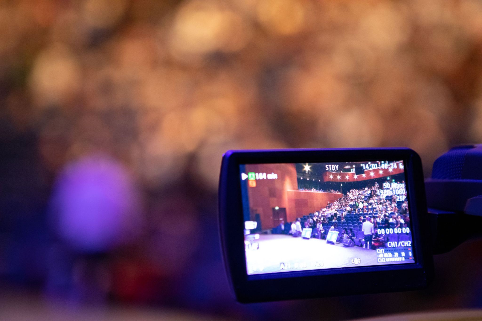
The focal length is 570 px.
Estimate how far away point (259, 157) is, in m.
0.267
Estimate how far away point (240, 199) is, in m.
0.265
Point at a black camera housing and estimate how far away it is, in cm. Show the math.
Location: (321, 276)
Endpoints: (219, 228), (429, 237)
Size in the image = sqrt((429 - 219)**2 + (237 - 228)**2) = 210 px
Physical size ~ 9.9 cm
Depth = focal length * physical size / size in the image = 570 * 9.9 / 210 = 26.9 cm
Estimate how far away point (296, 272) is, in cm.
27.0
